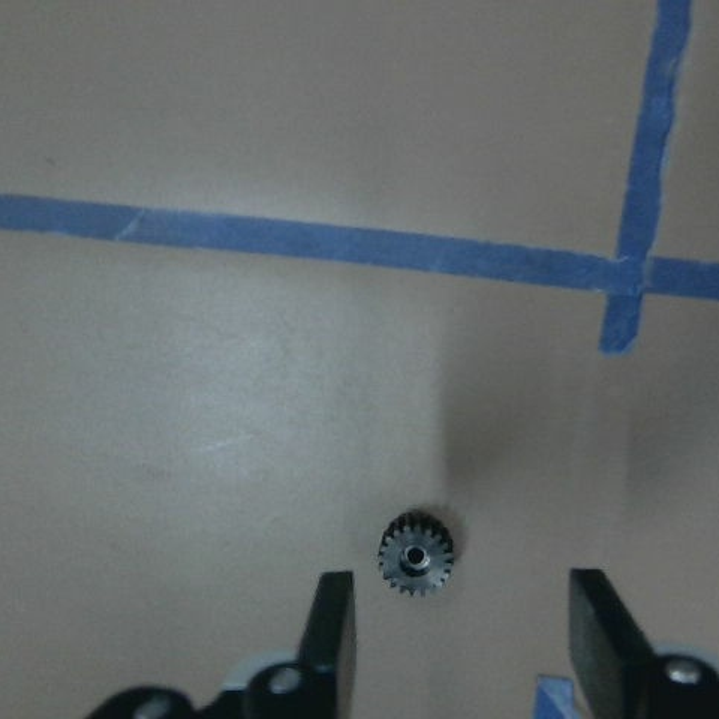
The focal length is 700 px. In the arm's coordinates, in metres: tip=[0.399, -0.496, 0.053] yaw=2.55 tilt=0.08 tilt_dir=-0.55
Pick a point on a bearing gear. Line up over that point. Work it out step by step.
Bearing gear: at (417, 554)
Spot straight below the gripper: (462, 533)
Offset right in the picture ≈ -0.013 m
Offset up in the picture ≈ -0.004 m
Picture right, in the arm's axes = (cos(yaw), sin(yaw)) = (cos(2.55), sin(2.55)) = (-0.830, 0.558)
Picture up, in the arm's axes = (-sin(yaw), cos(yaw)) = (-0.558, -0.830)
Move = offset right × picture right + offset up × picture up = -0.013 × (-0.830, 0.558) + (-0.004) × (-0.558, -0.830) = (0.013, -0.004) m
New position = tip + move = (0.399, -0.496) + (0.013, -0.004) = (0.412, -0.500) m
Length of the move = √(0.013² + (-0.004)²) = 0.014 m
Lined up already (within 0.02 m)? 0.014 < 0.02, so yes
